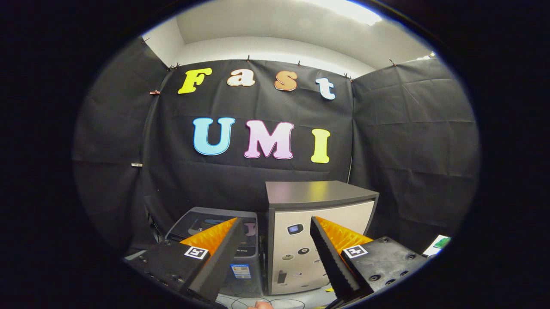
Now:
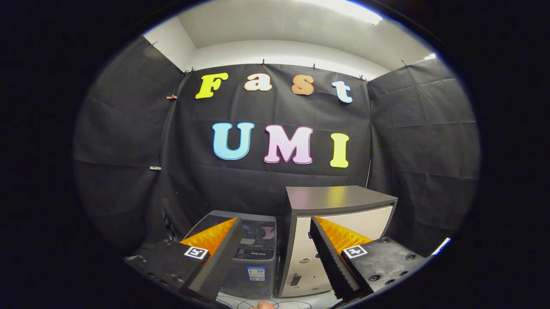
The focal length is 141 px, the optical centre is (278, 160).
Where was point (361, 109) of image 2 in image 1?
[344, 106]
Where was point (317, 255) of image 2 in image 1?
[301, 253]
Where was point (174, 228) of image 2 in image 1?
[158, 226]
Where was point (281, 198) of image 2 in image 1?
[261, 193]
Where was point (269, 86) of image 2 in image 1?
[252, 82]
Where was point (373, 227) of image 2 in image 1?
[356, 222]
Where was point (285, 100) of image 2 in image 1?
[268, 96]
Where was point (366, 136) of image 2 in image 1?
[348, 132]
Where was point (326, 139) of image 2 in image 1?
[307, 134]
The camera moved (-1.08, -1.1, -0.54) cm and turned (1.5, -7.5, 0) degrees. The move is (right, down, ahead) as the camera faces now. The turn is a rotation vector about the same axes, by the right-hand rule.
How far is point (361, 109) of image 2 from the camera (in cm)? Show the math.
Match in image 1: (344, 106)
Lens distortion: too large to triangulate
Depth by eye: about 104.9 cm
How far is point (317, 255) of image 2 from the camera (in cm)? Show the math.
Match in image 1: (301, 253)
Lens distortion: too large to triangulate
Depth by eye: about 36.2 cm
